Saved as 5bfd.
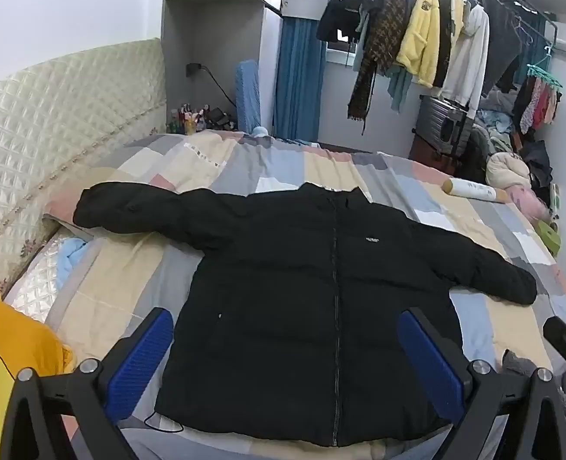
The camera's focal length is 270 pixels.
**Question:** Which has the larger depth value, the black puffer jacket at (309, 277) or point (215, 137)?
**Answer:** Point (215, 137)

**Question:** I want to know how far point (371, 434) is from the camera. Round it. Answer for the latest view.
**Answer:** 0.28 m

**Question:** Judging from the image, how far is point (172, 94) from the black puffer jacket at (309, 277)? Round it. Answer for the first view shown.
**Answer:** 1.28 m

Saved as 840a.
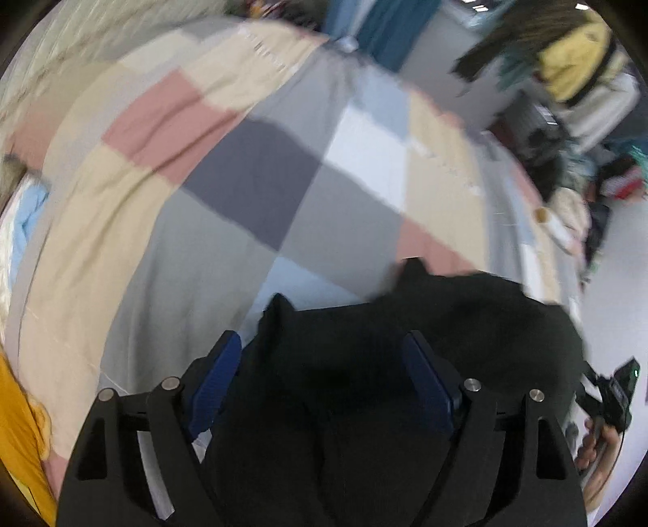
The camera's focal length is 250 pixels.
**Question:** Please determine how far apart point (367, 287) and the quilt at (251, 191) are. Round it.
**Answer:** 0.19 m

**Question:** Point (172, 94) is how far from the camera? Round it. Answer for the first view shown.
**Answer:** 1.23 m

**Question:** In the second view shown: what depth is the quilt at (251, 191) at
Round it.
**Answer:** 0.29 m

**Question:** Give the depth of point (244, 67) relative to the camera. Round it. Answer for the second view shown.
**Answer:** 0.34 m

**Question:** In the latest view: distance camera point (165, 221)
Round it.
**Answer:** 0.23 m

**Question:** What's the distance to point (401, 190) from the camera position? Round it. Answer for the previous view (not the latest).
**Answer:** 0.90 m

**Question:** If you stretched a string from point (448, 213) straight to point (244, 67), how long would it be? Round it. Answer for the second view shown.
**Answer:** 0.48 m

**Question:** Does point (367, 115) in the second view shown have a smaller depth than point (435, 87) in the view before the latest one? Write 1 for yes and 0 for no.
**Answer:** 1

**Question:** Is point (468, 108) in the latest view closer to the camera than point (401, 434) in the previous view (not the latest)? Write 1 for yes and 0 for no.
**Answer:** 0

